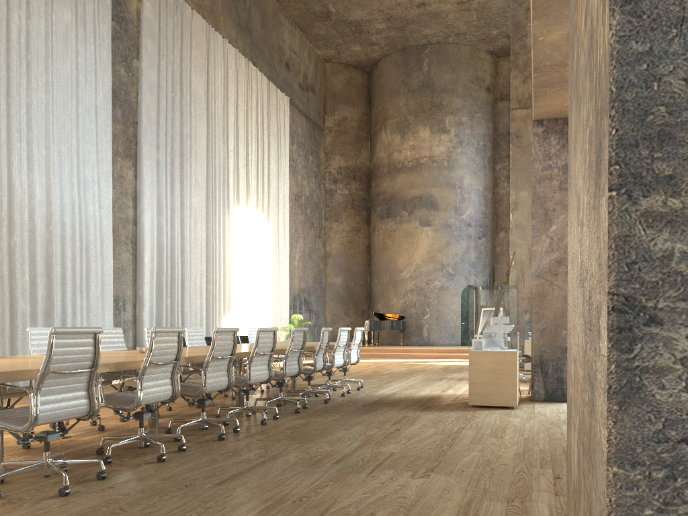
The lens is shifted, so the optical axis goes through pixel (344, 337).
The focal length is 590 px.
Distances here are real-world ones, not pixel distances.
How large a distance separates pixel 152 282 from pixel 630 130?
12.8 meters

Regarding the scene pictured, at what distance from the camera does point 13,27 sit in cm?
931

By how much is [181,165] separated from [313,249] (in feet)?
29.4

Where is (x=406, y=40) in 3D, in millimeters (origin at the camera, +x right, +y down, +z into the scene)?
(2280, -10904, 21663)

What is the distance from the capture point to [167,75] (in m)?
13.1

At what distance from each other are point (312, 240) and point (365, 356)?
16.8 feet

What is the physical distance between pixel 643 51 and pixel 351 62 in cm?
2500

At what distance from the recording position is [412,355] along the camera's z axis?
778 inches

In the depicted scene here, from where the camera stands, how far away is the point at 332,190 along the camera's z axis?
23.6 metres

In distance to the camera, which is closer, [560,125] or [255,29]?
[560,125]

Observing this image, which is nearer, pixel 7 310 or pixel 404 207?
pixel 7 310

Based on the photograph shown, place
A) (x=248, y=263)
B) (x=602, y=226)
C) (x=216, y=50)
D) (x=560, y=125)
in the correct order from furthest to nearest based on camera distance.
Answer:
1. (x=248, y=263)
2. (x=216, y=50)
3. (x=560, y=125)
4. (x=602, y=226)

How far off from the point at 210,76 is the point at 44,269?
296 inches

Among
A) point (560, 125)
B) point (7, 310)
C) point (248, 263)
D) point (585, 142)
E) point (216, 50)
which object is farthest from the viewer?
point (248, 263)

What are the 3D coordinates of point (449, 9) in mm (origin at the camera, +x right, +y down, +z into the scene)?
(3506, -10872, 19565)

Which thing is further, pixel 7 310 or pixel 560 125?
pixel 7 310

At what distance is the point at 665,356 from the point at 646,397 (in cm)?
6

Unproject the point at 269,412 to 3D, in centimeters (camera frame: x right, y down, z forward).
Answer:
(-90, 90, 707)

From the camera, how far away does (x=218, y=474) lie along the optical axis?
4104 millimetres

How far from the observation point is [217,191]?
15.2 m

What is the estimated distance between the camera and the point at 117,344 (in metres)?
6.87

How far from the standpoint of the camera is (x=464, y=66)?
21981mm

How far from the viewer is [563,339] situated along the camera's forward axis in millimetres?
8019
